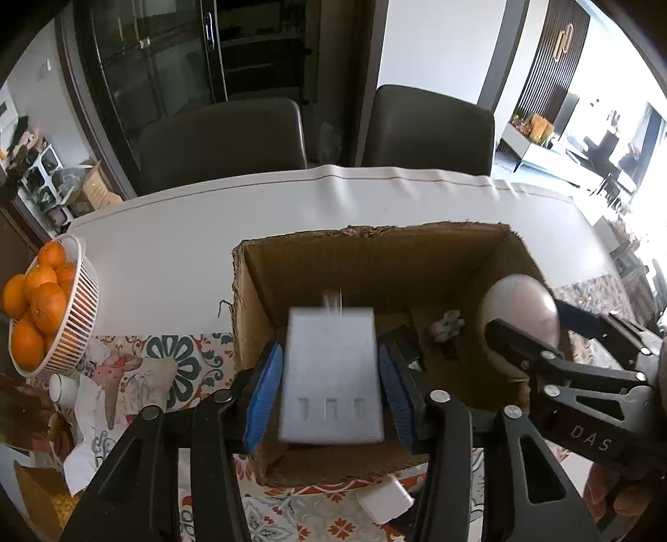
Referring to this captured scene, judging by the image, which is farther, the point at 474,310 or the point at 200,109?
the point at 200,109

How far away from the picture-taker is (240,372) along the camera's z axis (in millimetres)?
93

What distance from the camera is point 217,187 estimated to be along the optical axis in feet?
1.32

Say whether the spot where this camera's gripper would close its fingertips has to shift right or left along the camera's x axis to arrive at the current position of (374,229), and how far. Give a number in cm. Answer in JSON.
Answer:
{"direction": "right", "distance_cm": 2.9}

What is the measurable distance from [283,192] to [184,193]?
0.19m

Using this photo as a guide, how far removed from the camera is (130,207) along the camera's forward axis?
0.38m

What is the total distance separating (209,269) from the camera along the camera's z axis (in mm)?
320

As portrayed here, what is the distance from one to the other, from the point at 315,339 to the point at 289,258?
69mm

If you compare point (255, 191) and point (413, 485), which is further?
point (255, 191)

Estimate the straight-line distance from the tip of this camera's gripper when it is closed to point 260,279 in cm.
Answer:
8.8

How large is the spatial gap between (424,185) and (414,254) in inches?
11.96

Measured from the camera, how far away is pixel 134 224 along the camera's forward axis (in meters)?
0.36

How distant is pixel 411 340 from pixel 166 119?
0.58 metres

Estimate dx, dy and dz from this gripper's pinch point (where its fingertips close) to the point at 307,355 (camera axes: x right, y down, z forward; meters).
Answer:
(-0.011, 0.001, -0.008)

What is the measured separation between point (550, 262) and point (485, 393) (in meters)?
0.35

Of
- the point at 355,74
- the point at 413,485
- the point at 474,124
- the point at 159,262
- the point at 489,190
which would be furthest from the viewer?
the point at 355,74

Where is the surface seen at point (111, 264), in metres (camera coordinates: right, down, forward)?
(-0.371, -0.032, 0.315)

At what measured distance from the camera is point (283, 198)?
1.281 ft

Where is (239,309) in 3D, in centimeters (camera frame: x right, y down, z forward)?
(-5.0, 1.4, 13.6)

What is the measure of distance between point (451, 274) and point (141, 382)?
0.33 meters

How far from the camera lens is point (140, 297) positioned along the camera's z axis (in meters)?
0.29

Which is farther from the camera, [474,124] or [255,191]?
[474,124]

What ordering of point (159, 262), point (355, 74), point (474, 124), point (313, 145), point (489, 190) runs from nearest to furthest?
1. point (159, 262)
2. point (489, 190)
3. point (474, 124)
4. point (355, 74)
5. point (313, 145)

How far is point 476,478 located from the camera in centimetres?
19.8

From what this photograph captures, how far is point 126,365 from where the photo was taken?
20.3 centimetres

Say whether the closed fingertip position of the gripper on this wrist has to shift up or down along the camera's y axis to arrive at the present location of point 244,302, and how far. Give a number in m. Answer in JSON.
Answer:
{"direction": "up", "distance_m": 0.024}

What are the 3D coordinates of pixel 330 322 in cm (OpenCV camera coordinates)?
(0.0, 2.0, 13.4)
